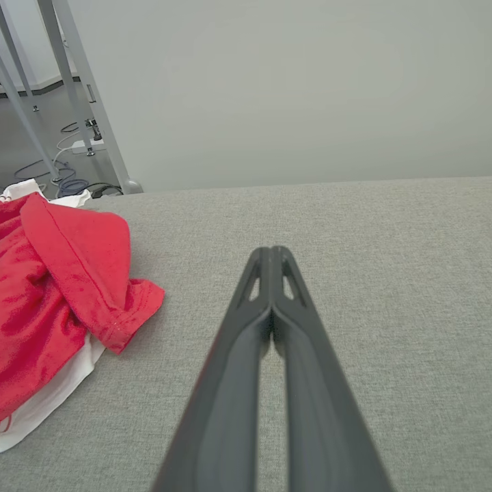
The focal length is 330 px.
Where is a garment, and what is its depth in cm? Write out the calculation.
Position in the image: (54, 296)
Edges: (21, 433), (86, 211)
Apparent span = sqrt((86 - 21)^2 + (433 - 211)^2) = 231 px
Physical span: about 17.6 cm
Depth = focal length * physical span / apparent span = 330 * 17.6 / 231 = 25.1 cm
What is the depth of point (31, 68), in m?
2.51
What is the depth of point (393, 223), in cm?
35.6
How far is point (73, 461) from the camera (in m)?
0.20
